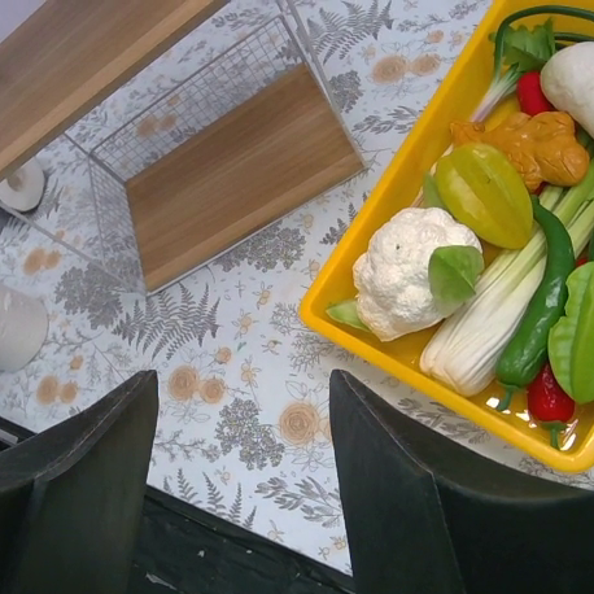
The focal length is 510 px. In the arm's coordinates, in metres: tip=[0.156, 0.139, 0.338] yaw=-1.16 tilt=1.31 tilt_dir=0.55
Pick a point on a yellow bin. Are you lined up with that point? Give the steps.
Yellow bin: at (510, 427)
Spot straight below the gripper: (435, 477)
Offset right in the image ~ 0.064 m
Offset up in the image ~ 0.024 m
Image right, in the arm's axes = (cos(yaw), sin(yaw)) = (cos(-1.16), sin(-1.16)) = (0.399, -0.917)
Image up, in the arm's axes = (-sin(yaw), cos(yaw)) = (0.917, 0.399)
Move = offset right * image right + offset up * image up = 0.064 * (0.399, -0.917) + 0.024 * (0.917, 0.399) = (0.048, -0.049) m
Goal = tip + move = (0.156, 0.139) + (0.048, -0.049) = (0.204, 0.090) m
Length of the move = sqrt(0.048**2 + (-0.049)**2) = 0.069 m
Lined up (within 0.02 m)? 0.069 >= 0.02, so no
